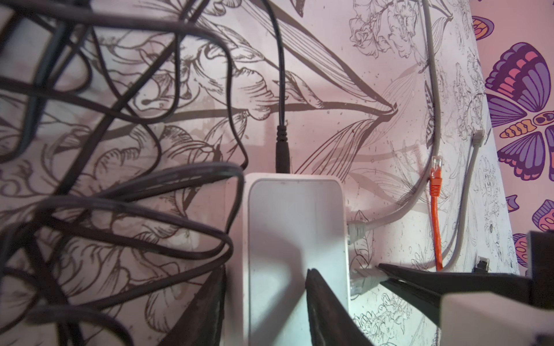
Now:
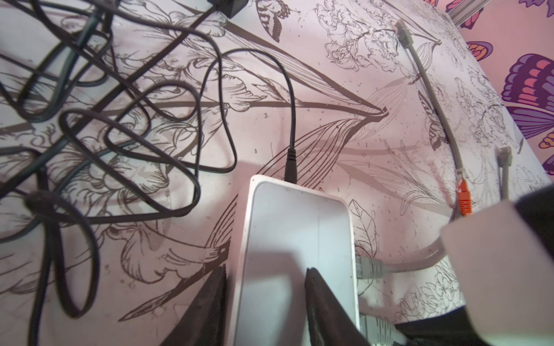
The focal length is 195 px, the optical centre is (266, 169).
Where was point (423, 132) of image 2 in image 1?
[422, 129]
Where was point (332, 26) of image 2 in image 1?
out of view
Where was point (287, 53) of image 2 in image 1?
[310, 33]
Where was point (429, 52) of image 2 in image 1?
[441, 30]
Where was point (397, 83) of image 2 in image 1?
[409, 72]
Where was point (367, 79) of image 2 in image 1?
[384, 68]
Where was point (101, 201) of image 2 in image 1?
[113, 256]
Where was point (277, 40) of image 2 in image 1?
[301, 13]
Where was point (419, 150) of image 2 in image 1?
[416, 150]
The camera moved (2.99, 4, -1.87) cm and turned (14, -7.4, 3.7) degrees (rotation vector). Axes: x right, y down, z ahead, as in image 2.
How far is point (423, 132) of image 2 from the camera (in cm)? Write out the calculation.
In image 1: (422, 129)
Lens distortion: small
With the camera's turn undone = (422, 129) rotated by (-14, 7.4, -3.7) degrees = (461, 164)
Parallax in x = 461 - 423 = 38 px
Pixels from centre = 461 - 266 = 195 px
Depth = (focal length · move right - pixels from centre · move ahead) / parallax = (195 · 2.99 - 195 · (-1.87)) / 38 = (583.05 - (-364.65)) / 38 = 947.7 / 38 = 24.9 cm
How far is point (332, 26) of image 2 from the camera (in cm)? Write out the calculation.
In image 1: out of view, so can't triangulate
Depth by eye ≈ 23.5 cm
